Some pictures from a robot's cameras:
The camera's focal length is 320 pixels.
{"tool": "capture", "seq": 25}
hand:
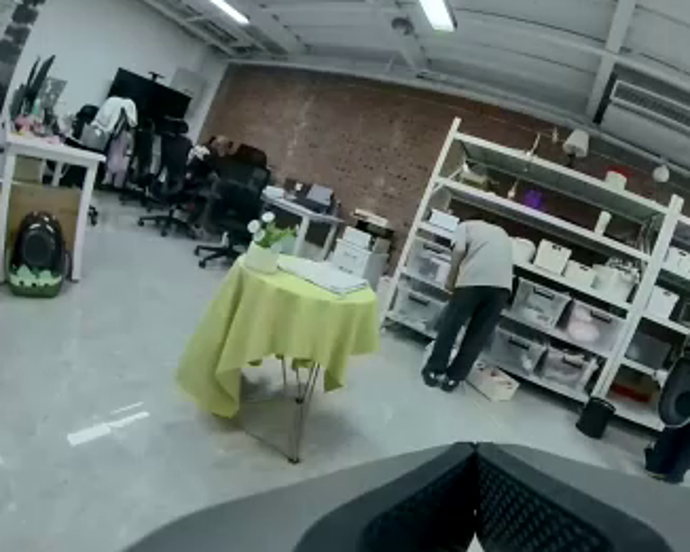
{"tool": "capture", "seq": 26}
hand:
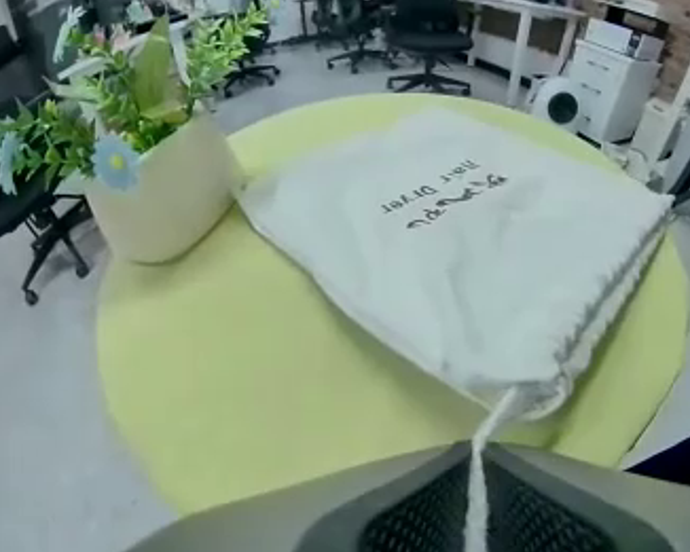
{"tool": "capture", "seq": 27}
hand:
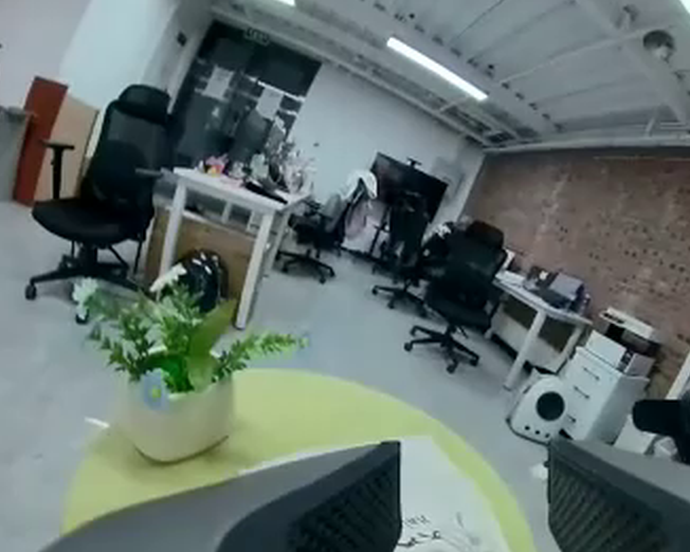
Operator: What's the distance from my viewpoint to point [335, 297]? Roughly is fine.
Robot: Approximately 3.2 m
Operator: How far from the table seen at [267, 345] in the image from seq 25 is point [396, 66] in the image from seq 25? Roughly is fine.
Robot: Approximately 3.8 m
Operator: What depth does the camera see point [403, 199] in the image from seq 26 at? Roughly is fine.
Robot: Approximately 0.2 m
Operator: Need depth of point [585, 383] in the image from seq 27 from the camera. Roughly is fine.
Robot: Approximately 1.5 m
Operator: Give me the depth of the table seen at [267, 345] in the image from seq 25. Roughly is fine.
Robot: Approximately 1.0 m
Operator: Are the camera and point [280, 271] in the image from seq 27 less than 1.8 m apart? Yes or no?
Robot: No
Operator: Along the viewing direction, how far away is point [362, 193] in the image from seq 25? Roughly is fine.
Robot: Approximately 3.8 m
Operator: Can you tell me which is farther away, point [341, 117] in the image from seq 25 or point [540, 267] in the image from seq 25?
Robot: Point [341, 117] in the image from seq 25
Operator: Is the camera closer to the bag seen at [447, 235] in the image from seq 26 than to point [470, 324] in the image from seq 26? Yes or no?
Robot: No
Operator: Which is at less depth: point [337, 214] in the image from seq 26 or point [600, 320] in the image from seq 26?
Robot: Point [600, 320] in the image from seq 26
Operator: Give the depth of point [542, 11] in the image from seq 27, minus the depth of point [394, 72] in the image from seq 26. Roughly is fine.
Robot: -0.9 m
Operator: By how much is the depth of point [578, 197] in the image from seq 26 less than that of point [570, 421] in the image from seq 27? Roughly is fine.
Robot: 1.4 m
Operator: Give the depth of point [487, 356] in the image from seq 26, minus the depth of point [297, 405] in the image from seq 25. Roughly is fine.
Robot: -1.4 m
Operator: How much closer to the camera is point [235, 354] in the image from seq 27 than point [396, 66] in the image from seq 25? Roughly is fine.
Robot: 3.2 m
